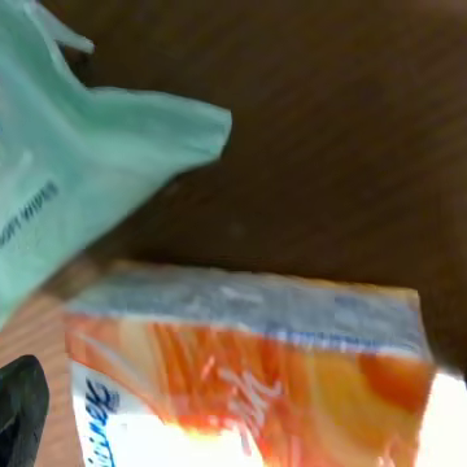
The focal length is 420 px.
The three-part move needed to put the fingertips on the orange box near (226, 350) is 0 centimeters to the left, 2 centimeters up and 1 centimeter back.
